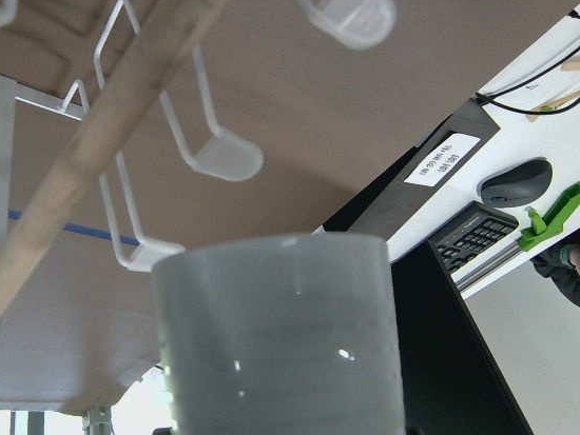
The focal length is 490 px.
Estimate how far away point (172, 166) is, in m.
0.40
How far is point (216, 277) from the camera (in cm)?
11.7
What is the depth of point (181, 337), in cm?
12.3
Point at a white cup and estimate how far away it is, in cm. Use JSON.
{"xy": [278, 329], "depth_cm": 11.4}
